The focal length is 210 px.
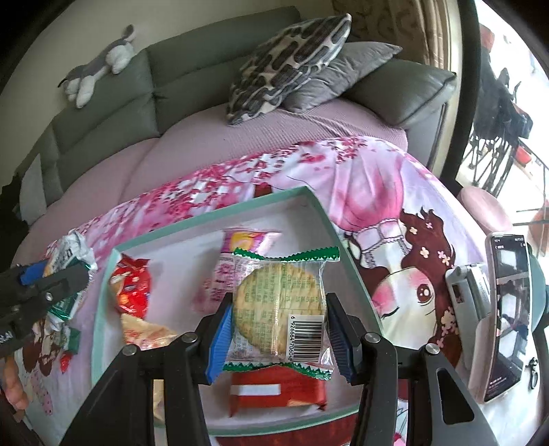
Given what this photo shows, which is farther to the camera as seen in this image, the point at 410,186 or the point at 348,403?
the point at 410,186

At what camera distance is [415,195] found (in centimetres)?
24.6

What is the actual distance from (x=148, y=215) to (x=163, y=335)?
0.777ft

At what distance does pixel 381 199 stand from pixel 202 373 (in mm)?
268

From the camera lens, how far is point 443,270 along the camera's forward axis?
0.18 metres

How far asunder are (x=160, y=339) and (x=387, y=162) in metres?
0.39

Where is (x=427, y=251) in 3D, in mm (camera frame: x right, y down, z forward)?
(166, 10, 192)

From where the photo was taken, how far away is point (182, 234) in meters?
0.26

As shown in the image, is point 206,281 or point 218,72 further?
point 218,72

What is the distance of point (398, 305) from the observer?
0.17 m

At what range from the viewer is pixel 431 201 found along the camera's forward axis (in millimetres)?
235

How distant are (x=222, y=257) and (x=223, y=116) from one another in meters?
0.53

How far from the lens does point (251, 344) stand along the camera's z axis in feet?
0.32

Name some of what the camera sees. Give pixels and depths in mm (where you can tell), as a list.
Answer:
- red packet (132, 288): 190 mm
- orange-red packet (278, 391): 122 mm
- phone (508, 309)

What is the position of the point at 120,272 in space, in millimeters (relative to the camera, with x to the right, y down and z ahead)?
(-179, 34, 189)

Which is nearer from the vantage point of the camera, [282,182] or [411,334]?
[411,334]

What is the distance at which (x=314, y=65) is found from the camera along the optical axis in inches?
14.45

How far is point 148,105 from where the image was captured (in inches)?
27.45
